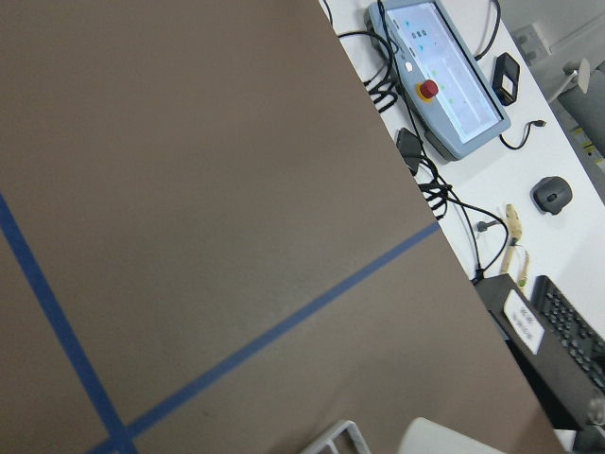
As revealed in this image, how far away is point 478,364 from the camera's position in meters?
0.49

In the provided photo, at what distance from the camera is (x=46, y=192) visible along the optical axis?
0.31 meters

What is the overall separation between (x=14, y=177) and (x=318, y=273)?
0.26 meters

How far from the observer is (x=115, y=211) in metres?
0.34

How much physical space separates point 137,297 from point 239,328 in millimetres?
85

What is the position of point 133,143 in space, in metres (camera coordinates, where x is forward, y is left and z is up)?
(0.359, 0.139, 0.067)

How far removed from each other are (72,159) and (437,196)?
1.492ft

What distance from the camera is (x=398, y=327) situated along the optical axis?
0.45m

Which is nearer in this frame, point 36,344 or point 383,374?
point 36,344

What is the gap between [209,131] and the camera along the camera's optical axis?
40.0 cm

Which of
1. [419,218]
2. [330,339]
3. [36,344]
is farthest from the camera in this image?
[419,218]

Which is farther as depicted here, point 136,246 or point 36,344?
point 136,246

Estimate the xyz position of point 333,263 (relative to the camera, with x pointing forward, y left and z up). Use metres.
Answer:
(0.429, -0.029, -0.037)

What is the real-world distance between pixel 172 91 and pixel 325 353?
27.3cm

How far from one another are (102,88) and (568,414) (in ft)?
2.31

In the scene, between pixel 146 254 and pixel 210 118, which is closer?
pixel 146 254

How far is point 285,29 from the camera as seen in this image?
49.0 centimetres

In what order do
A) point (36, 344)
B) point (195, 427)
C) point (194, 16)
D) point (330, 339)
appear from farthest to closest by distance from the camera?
1. point (194, 16)
2. point (330, 339)
3. point (195, 427)
4. point (36, 344)

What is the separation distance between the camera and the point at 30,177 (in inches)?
12.26

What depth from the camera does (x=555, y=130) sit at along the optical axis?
3.292 feet

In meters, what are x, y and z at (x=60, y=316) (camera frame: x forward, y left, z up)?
(0.296, 0.164, -0.062)

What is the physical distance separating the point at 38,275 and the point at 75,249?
2.9 centimetres

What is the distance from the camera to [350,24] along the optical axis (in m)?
0.72
